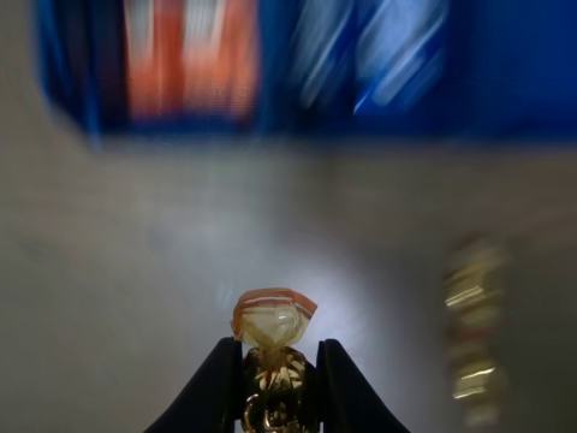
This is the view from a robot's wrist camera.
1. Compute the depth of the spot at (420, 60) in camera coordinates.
22.5 cm
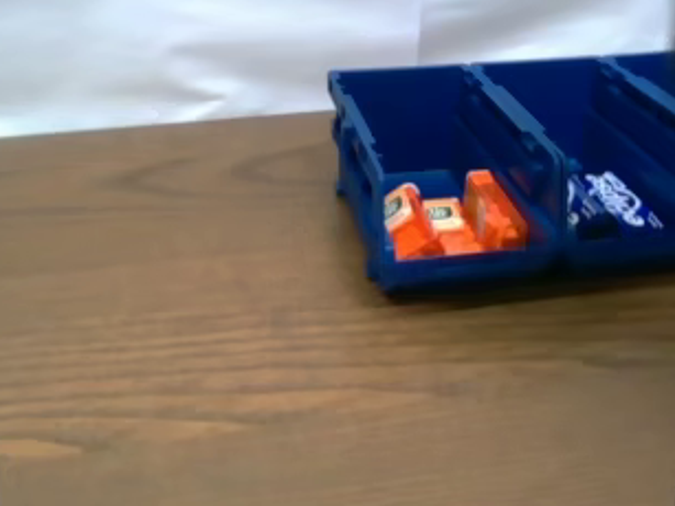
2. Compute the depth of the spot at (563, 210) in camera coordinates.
37.5 cm
